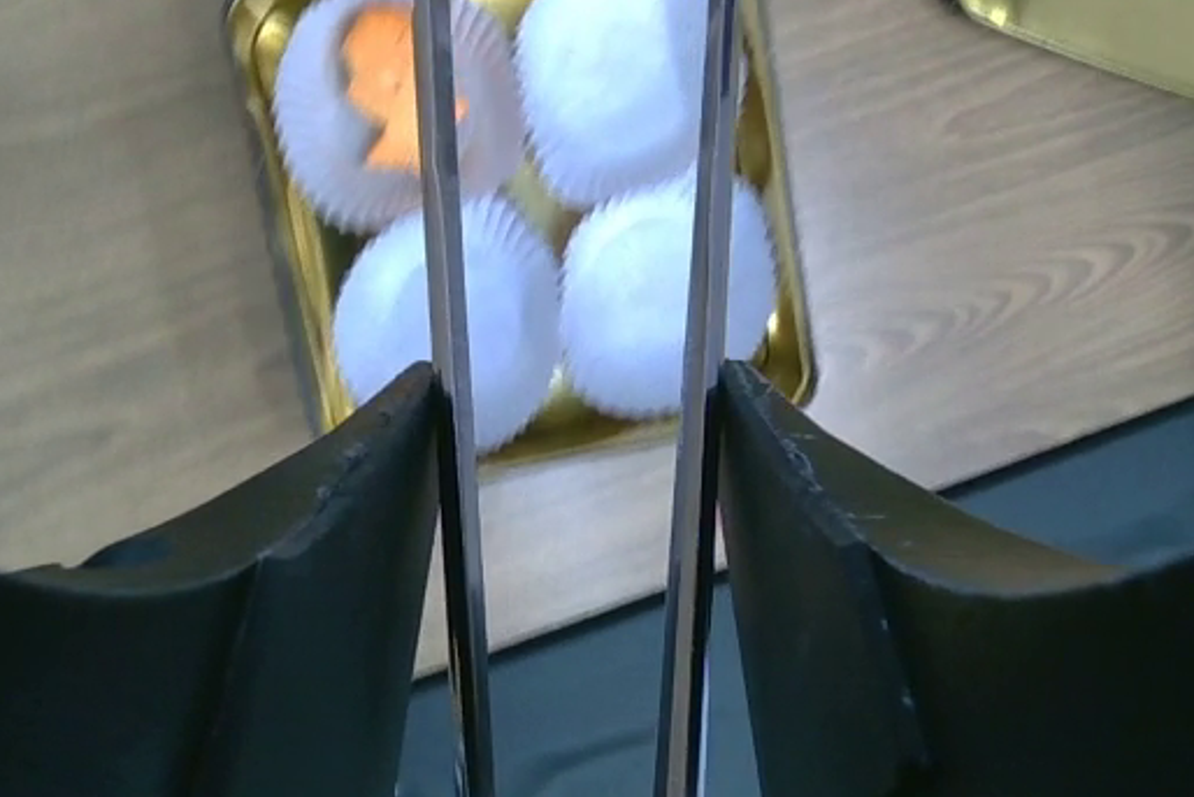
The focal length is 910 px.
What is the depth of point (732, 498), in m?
0.130
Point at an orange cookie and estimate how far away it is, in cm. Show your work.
Pixel: (382, 33)
Edge pixels: (375, 5), (384, 165)
Span in pixels = sqrt((384 - 375)^2 + (165 - 5)^2) = 160 px
Real span ≈ 5.4 cm
Depth = focal length * real span / span in pixels = 910 * 5.4 / 160 = 30.7 cm
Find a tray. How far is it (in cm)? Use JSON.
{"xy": [314, 254], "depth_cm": 32.1}
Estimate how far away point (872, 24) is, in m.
0.360
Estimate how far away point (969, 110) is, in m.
0.370
